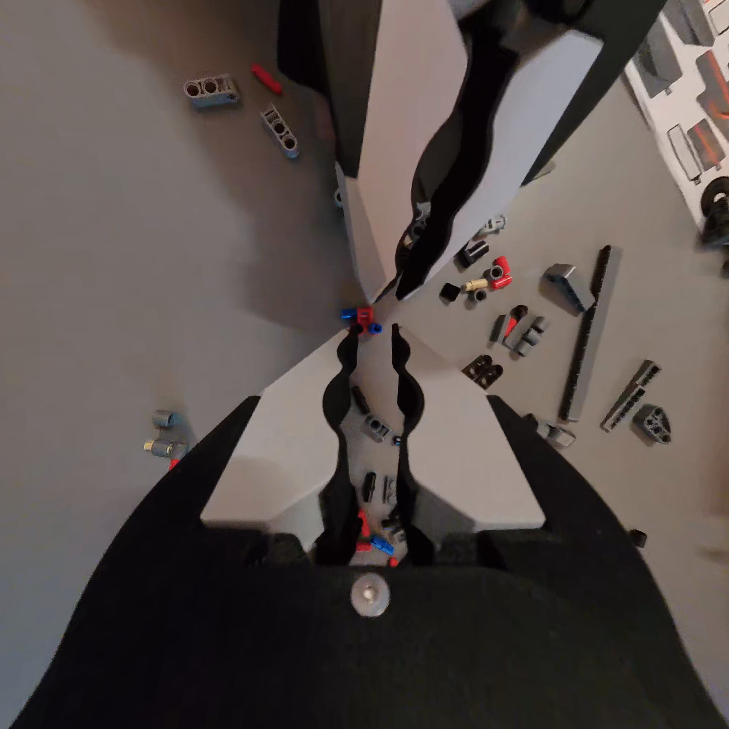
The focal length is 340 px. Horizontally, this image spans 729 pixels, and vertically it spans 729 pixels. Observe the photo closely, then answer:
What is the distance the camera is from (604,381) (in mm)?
199

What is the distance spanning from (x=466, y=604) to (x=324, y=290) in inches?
6.10

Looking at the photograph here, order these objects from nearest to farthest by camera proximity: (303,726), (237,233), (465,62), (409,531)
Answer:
(303,726)
(465,62)
(237,233)
(409,531)

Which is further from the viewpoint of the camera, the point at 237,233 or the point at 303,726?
the point at 237,233

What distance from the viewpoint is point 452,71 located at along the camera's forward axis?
0.268 feet

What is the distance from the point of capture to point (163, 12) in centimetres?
15.8

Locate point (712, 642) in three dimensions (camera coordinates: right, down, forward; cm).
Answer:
(24.3, 19.3, 22.7)

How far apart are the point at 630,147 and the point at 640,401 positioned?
148 mm

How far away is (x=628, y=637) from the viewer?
48 millimetres

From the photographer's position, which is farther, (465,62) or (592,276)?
(592,276)

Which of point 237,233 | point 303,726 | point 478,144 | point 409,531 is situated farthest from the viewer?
point 409,531

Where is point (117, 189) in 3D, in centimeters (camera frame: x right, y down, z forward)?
(-11.8, -8.4, 16.5)

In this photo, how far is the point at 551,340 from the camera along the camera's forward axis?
0.193 m

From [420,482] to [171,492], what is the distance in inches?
2.00

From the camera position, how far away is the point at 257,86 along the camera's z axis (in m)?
0.165

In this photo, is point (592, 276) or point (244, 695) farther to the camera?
point (592, 276)

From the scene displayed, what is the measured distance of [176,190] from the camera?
16.8 cm

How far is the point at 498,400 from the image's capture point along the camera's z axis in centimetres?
9.2

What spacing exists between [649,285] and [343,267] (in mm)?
182

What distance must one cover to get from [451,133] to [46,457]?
0.241 meters

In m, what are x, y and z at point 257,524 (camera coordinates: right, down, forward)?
(-0.020, 0.030, 0.064)

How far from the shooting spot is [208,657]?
44 mm

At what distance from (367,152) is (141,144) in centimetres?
13.8
